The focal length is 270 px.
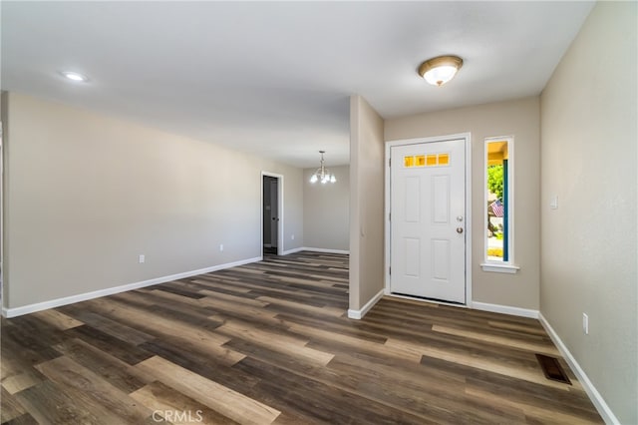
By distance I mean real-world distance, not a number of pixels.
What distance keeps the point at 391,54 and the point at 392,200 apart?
1939mm

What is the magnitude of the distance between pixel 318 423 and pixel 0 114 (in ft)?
14.7

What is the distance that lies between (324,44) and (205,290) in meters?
3.56

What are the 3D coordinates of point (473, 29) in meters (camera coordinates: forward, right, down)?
(1.90, 1.10, -1.30)

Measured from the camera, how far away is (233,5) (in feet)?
5.57

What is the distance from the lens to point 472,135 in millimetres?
3271

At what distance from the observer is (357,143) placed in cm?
295

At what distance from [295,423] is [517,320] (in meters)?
2.68

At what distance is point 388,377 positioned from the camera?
6.27 ft

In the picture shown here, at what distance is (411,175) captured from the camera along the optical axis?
361 cm

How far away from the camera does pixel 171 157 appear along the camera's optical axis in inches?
178

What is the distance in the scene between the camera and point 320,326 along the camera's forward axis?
277cm

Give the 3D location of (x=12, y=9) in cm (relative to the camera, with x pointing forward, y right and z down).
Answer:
(173, -198, -131)

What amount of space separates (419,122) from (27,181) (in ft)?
15.5

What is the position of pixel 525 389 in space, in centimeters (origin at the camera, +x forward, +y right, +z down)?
(178, 138, 118)

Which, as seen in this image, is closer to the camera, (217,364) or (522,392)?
(522,392)

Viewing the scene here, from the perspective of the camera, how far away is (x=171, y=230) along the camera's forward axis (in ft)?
14.9

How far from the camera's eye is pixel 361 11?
1732 mm

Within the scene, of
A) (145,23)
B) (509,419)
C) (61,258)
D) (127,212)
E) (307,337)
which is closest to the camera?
(509,419)

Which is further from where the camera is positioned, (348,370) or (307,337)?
(307,337)

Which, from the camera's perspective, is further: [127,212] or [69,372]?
[127,212]

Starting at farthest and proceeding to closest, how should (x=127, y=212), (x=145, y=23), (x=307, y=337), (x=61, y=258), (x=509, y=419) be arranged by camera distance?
(x=127, y=212)
(x=61, y=258)
(x=307, y=337)
(x=145, y=23)
(x=509, y=419)

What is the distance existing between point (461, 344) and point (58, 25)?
4017mm
